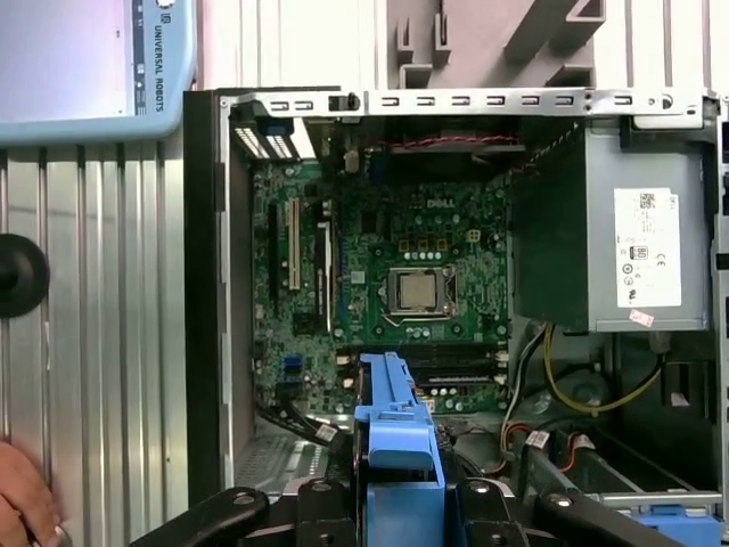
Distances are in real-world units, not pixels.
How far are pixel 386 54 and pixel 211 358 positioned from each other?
340 millimetres

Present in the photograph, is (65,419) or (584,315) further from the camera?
(65,419)

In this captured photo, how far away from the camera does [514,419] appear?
430 mm

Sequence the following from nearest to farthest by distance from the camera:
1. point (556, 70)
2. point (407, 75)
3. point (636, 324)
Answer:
point (636, 324)
point (407, 75)
point (556, 70)

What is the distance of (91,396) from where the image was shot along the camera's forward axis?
0.45 meters

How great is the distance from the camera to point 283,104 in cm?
27.7

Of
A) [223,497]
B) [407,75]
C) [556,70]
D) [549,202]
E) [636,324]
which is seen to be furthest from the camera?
[556,70]

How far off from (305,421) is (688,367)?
0.913 ft

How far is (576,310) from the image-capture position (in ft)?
1.02

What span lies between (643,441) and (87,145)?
591 millimetres

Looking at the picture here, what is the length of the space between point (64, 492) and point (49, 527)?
0.03 metres

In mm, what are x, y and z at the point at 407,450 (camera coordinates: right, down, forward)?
(13, 48, 128)

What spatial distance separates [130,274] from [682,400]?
0.48 m

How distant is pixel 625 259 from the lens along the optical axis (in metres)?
0.29

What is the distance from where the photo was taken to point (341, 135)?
35.5 cm

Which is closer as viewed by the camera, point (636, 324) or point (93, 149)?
point (636, 324)

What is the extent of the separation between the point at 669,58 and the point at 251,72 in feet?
1.39

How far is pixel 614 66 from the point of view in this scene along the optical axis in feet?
1.49

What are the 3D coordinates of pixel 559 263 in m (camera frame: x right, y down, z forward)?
(0.147, -0.012, 0.337)

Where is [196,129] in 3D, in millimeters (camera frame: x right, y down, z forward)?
(-103, -93, 278)

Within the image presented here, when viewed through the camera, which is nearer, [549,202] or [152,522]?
[549,202]

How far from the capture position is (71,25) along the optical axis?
0.42 metres

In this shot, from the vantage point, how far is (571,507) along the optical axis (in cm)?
10.4
